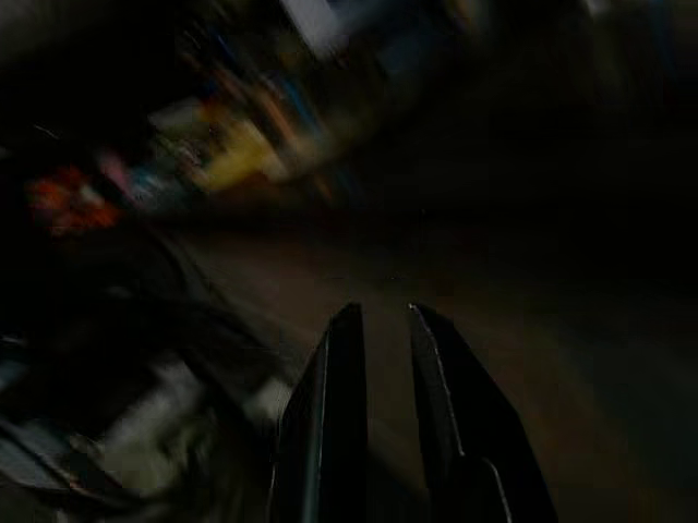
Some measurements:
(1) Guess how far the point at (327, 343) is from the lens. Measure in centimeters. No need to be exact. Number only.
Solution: 9
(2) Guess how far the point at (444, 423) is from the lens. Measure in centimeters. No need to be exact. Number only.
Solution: 7
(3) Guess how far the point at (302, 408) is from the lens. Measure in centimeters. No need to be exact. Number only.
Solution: 8
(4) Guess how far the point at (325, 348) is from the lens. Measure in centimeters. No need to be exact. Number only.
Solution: 9
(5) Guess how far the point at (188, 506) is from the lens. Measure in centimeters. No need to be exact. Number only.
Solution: 83
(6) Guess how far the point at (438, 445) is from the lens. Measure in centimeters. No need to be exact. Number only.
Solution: 7
